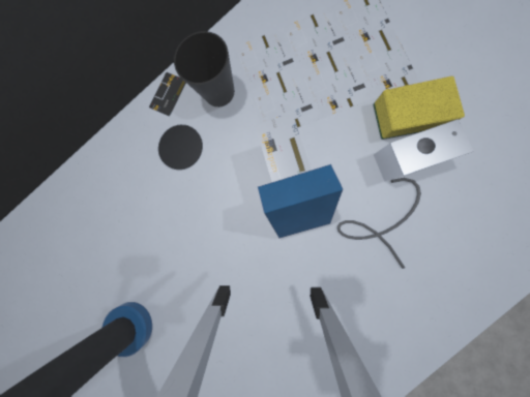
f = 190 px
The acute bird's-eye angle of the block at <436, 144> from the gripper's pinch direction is 19 degrees.
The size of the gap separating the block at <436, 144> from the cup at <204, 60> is 280 millimeters.
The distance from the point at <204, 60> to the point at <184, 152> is 172 millimeters.
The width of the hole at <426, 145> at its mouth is 26 millimeters.
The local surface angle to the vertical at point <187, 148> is 90 degrees.
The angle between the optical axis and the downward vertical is 8 degrees.
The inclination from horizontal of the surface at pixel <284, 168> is 0 degrees.
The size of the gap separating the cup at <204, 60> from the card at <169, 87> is 44 millimeters.
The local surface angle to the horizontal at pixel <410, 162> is 0 degrees.
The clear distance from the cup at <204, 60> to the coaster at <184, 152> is 58 millimeters.
